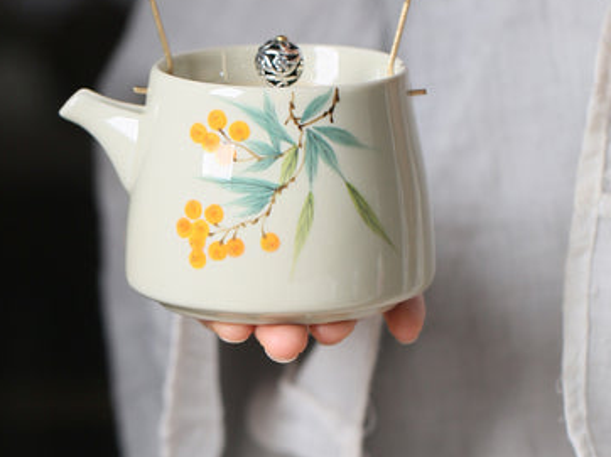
What's the range from the camera to the celadon glazed teapot at column 270, row 174? -> 498 millimetres.
How far back from the lens is the teapot spout at column 108, row 127? -> 540 millimetres.
Which lies at a shorter distance from the camera: pixel column 601, row 161 or pixel column 284, row 149? -> Pixel column 284, row 149.
Hey, which is nearer the camera, pixel column 554, row 339 or pixel column 181, row 282? -> Pixel column 181, row 282.
What is the direct line distance between the celadon glazed teapot at column 270, row 174 and pixel column 181, row 282? -> 45 millimetres.
